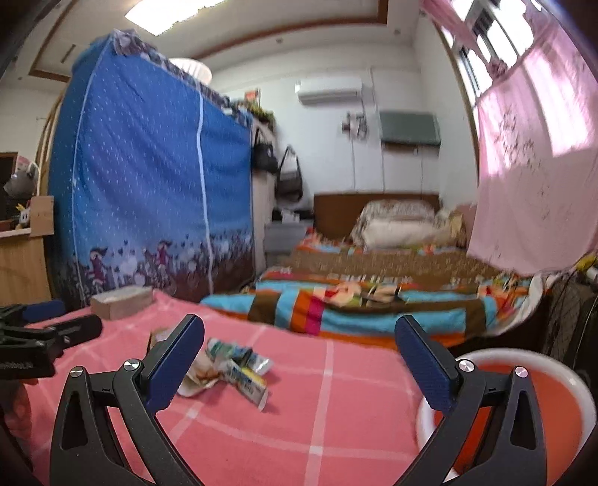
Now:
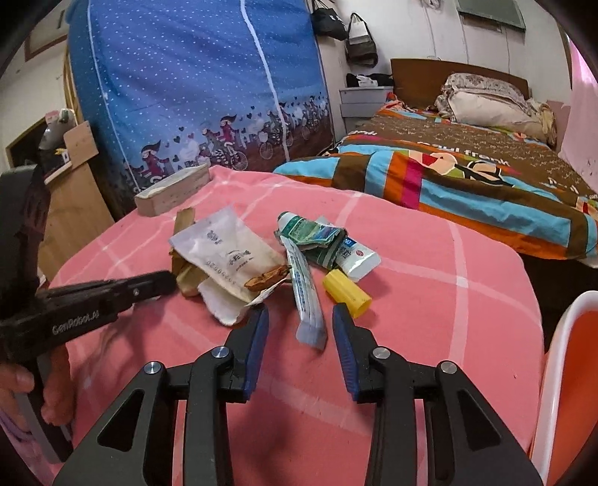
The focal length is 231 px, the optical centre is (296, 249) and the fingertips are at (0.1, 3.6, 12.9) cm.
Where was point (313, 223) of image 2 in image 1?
[231, 345]
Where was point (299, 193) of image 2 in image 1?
[222, 326]
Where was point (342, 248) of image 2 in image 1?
[250, 359]
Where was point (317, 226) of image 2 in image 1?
[234, 347]
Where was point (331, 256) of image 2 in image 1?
[244, 364]
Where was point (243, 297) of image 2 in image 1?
[195, 381]
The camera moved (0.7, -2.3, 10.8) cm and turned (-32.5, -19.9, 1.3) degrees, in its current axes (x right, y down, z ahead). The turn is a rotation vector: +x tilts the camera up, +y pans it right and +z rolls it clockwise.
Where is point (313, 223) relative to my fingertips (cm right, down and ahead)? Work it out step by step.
Match in image 1: (231, 345)
Lens distortion: too large to triangulate
Depth ≈ 16.9 cm
Right of the camera = (x − centre x) × depth / focal length = (313 − 296) × 16.9 / 231 = 1.2 cm
Down from the camera = (y − centre y) × depth / focal length = (223 − 249) × 16.9 / 231 = -1.9 cm
Offset = (right, down, depth) − fingertips = (1.2, -1.9, 16.9) − (0.1, 3.6, 12.9) = (1.1, -5.5, 4.0) cm
Would the fingertips close on that exact spot? no
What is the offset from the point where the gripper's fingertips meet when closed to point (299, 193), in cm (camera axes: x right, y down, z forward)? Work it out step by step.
Match in image 1: (222, 326)
Lens distortion: small
With the camera's turn undone = (222, 326) rotated by (32.5, 19.9, -1.3) degrees = (307, 190)
Parallax in x = 307 − 299 = 8 px, too small to triangulate
Depth ≈ 25.5 cm
Right of the camera = (x − centre x) × depth / focal length = (299 − 296) × 25.5 / 231 = 0.3 cm
Down from the camera = (y − centre y) × depth / focal length = (193 − 249) × 25.5 / 231 = -6.2 cm
Offset = (right, down, depth) − fingertips = (0.3, -6.2, 25.5) − (0.1, 3.6, 12.9) = (0.2, -9.8, 12.6) cm
Would the fingertips close on that exact spot? no
